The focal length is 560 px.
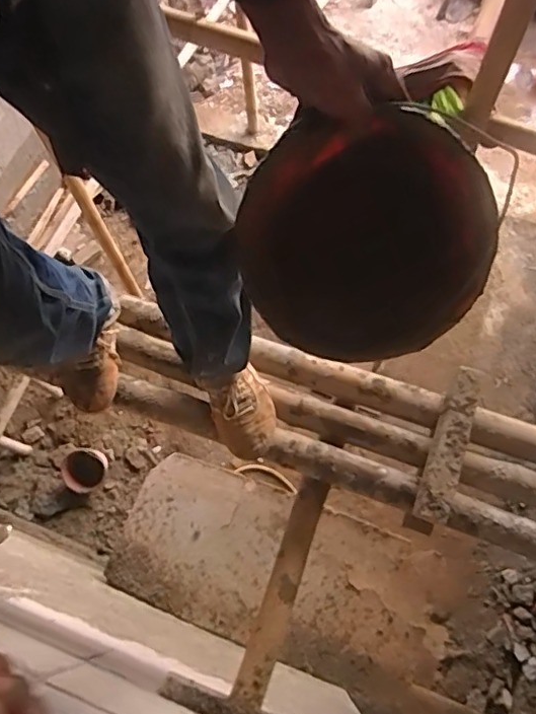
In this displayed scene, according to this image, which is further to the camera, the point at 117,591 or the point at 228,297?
the point at 117,591

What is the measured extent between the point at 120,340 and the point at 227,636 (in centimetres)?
130.2

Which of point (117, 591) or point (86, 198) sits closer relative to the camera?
point (117, 591)

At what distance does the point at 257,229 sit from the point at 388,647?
1.731m

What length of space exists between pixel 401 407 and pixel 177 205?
575 mm

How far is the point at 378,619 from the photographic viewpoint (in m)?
1.892

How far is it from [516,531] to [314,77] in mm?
768

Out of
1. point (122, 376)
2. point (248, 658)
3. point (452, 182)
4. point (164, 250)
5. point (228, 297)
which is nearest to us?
point (452, 182)

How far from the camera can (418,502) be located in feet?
2.968

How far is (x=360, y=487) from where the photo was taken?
95.8 centimetres

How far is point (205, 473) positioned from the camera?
214.2cm

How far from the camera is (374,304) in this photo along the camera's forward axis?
1.892ft

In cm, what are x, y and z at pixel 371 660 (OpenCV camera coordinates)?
(33.9, 99.5, 186.3)

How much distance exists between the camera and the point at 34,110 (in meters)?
0.533

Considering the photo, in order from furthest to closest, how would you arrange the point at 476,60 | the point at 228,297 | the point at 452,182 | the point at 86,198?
the point at 86,198 > the point at 476,60 > the point at 228,297 > the point at 452,182

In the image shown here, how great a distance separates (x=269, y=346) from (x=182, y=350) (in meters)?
0.213

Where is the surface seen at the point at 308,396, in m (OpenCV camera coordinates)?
(0.072, 0.070, 1.010)

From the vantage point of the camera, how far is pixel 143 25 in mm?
500

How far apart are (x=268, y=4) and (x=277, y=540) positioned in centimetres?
178.8

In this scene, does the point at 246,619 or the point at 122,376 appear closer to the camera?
the point at 122,376

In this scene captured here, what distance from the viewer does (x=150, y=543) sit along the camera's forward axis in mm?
2068

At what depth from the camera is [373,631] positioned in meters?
1.885

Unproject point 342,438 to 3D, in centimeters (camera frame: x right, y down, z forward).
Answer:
(13.0, 14.2, 98.4)
